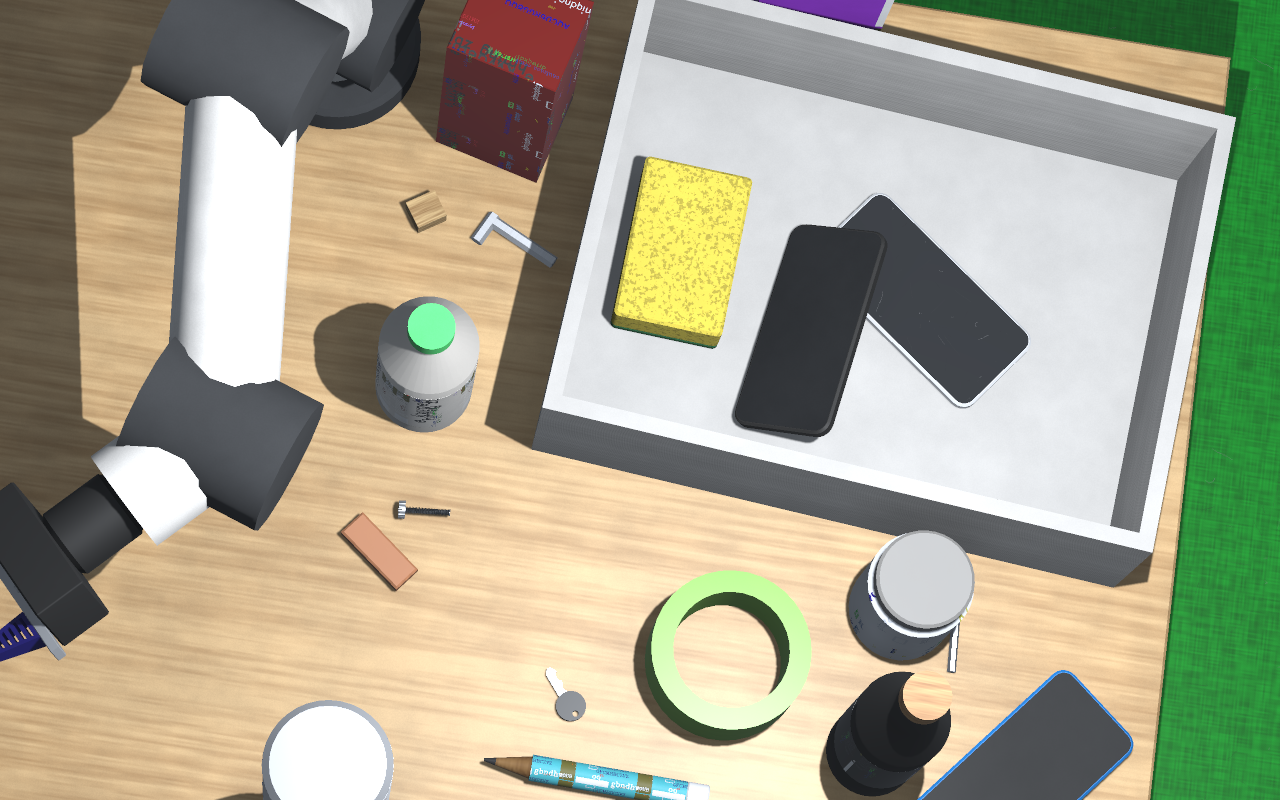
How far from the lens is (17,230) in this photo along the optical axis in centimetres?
251.6

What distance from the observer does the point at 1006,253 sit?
2569mm

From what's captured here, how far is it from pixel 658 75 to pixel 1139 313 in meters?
0.366

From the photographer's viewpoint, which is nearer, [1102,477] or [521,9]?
[521,9]

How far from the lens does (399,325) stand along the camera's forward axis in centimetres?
239.3

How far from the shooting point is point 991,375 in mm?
2540

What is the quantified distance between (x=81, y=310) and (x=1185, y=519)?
47.24 inches

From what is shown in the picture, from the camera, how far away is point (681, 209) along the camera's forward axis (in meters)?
2.520

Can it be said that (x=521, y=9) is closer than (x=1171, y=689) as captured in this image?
Yes

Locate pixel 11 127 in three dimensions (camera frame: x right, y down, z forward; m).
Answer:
(-0.422, -0.183, 2.532)

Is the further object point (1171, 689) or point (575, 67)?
point (1171, 689)

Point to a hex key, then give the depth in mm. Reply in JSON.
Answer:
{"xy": [513, 237], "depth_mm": 2537}

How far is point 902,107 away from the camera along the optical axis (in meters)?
2.574

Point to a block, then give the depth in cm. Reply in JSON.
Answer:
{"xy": [379, 551], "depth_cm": 247.6}

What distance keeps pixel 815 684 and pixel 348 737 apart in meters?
0.461

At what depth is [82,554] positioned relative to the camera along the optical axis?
221.4 centimetres

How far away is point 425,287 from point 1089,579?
0.485 m

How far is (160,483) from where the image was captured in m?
2.206

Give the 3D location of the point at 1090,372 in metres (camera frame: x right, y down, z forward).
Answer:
(0.305, -0.019, 2.555)
